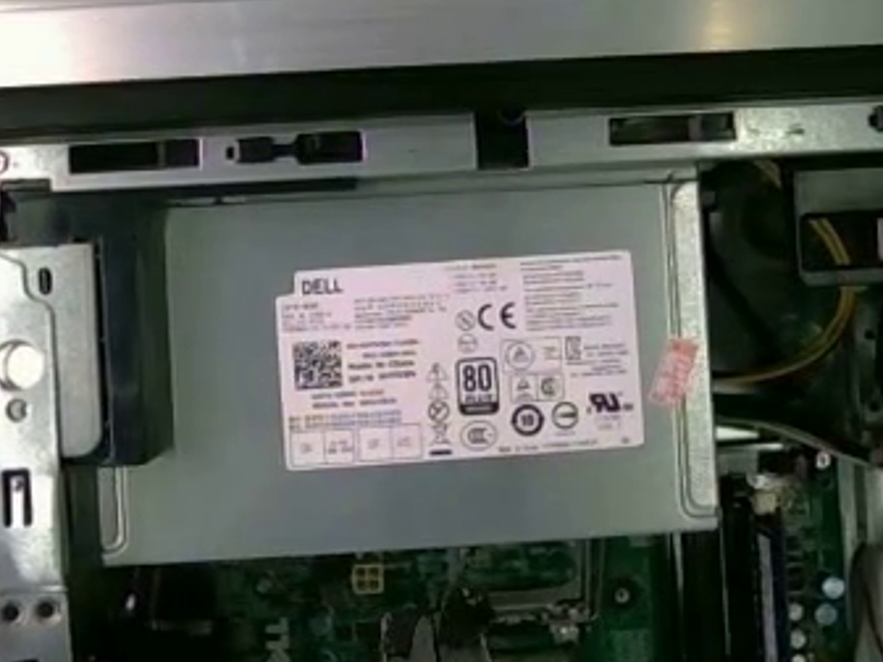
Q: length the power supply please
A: 4.5 in
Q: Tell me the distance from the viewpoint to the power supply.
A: 8.8 in
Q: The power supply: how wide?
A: 3.0 in
